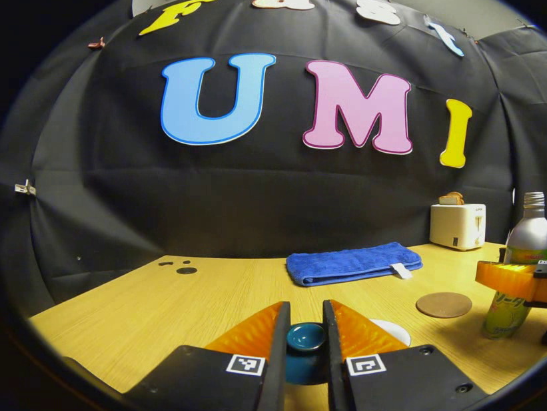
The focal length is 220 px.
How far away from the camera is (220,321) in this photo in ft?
0.856

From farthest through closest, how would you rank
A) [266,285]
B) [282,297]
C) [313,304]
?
[266,285]
[282,297]
[313,304]

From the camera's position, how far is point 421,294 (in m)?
0.271

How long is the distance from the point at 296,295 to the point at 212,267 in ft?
0.933

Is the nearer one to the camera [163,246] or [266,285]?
[266,285]

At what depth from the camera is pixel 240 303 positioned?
0.333 m

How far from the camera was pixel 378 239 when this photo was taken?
62.9cm

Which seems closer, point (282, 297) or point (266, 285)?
point (282, 297)

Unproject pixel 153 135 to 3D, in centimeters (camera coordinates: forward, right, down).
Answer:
(50.2, -34.9, -21.7)

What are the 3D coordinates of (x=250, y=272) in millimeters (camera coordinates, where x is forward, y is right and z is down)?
(513, -64, 192)

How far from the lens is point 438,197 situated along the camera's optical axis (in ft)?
1.967

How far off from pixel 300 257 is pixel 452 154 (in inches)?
26.52

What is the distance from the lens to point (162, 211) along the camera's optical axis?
1.864ft

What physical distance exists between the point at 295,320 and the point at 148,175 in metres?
0.554

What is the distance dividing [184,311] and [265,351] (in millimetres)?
278

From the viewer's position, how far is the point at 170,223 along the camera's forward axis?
58.0 centimetres

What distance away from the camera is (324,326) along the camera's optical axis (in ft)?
0.350

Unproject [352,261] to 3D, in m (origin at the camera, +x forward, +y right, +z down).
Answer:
(0.476, 0.191, 0.159)

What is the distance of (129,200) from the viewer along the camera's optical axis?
1.766ft

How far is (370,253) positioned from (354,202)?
0.180 m

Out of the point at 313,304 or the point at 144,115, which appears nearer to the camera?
the point at 313,304

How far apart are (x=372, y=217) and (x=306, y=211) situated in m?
0.221

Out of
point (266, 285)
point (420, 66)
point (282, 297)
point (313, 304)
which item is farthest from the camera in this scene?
point (420, 66)
